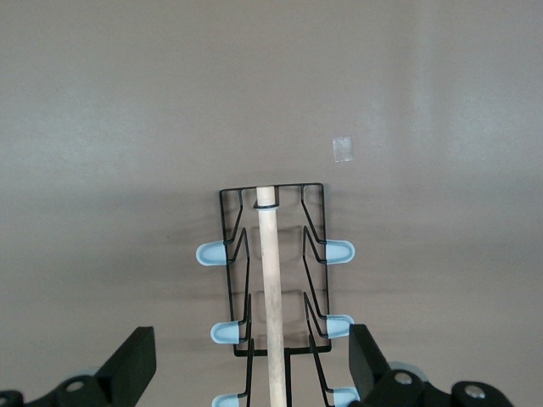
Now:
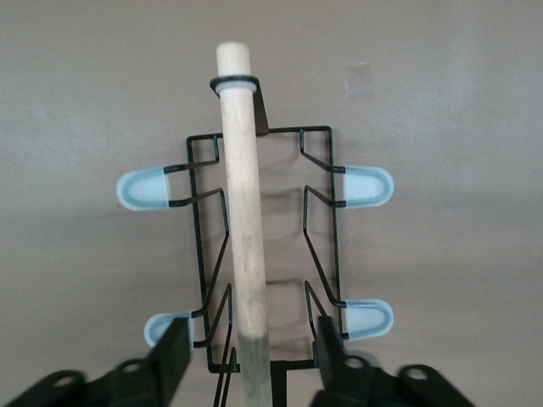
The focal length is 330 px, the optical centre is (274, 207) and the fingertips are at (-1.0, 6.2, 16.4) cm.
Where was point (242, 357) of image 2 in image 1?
[270, 356]
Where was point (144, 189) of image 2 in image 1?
[212, 253]
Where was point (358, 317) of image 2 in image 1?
[333, 325]
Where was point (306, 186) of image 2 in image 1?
[305, 227]
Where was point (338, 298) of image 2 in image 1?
[328, 304]
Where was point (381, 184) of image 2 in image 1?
[347, 250]
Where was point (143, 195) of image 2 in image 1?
[211, 257]
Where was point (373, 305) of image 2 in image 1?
[343, 318]
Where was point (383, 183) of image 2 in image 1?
[348, 250]
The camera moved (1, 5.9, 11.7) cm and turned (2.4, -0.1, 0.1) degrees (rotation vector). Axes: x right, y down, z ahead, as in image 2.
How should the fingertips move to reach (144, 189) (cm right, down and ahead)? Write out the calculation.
Same point in image 1: (212, 253)
Lens distortion: small
Without the rotation = (212, 253) rotated by (-2.4, 0.1, -0.1) degrees = (212, 267)
Disparity in y = 267 - 189 = 78 px
Pixels from centre = 267 - 207 = 60 px
Depth = (focal length * move down - pixels from centre * move ahead) / disparity = (330 * 5.9 - 60 * 11.7) / 78 = (1947 - 702) / 78 = 1245 / 78 = 16.0 cm
Right of the camera = (x - centre x) * depth / focal length = (144 - 274) * 16.0 / 330 = -6.3 cm
Down from the camera = (y - centre y) * depth / focal length = (189 - 207) * 16.0 / 330 = -0.9 cm
Offset = (right, down, depth) - fingertips = (-6.3, -0.9, 16.0) - (-1.0, 6.2, 16.4) = (-5.3, -7.1, -0.4) cm
Would the fingertips close on that exact spot? no
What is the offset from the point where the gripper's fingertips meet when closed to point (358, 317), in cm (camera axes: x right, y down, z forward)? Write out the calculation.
Same point in image 1: (333, 325)
Lens distortion: small
Without the rotation = (333, 325) rotated by (-2.4, 0.1, -0.1) degrees = (335, 341)
Disparity in y = 341 - 317 = 24 px
Pixels from centre = 341 - 207 = 134 px
Depth = (focal length * move down - pixels from centre * move ahead) / disparity = (330 * 5.9 - 134 * 11.7) / 24 = (1947 - 1567.8) / 24 = 379.2 / 24 = 15.8 cm
Right of the camera = (x - centre x) * depth / focal length = (358 - 274) * 15.8 / 330 = 4.0 cm
Down from the camera = (y - centre y) * depth / focal length = (317 - 207) * 15.8 / 330 = 5.3 cm
Offset = (right, down, depth) - fingertips = (4.0, 5.3, 15.8) - (-1.0, 6.2, 16.4) = (5.0, -0.9, -0.6) cm
Would the fingertips close on that exact spot? no
